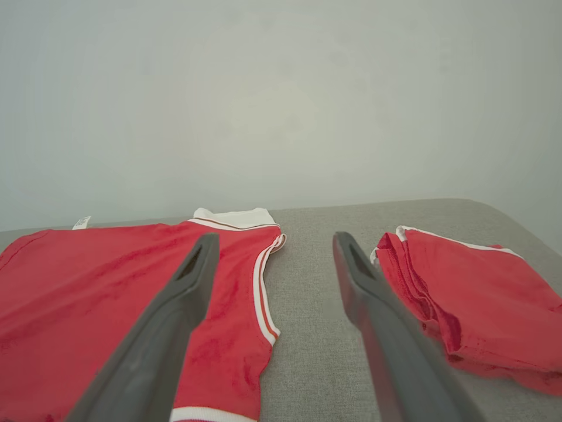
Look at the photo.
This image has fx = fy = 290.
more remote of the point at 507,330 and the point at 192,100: point at 192,100
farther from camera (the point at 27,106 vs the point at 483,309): point at 27,106
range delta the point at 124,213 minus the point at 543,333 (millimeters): 480
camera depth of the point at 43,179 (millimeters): 658
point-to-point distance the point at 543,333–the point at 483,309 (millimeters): 45
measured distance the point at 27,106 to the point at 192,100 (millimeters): 352
